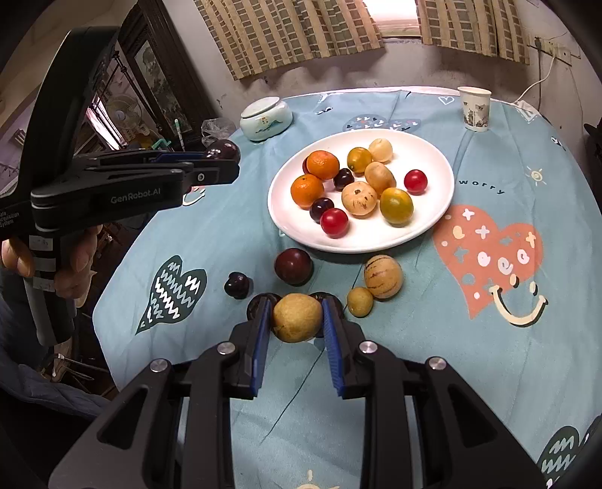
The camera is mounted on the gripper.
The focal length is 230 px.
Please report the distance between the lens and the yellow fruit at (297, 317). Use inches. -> 4.2
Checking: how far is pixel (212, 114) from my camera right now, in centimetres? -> 147.0
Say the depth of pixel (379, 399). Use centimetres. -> 5.3
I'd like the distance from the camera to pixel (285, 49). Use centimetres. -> 86.9
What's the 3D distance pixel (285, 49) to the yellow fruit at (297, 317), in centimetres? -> 129.0
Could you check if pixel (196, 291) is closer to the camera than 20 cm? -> No
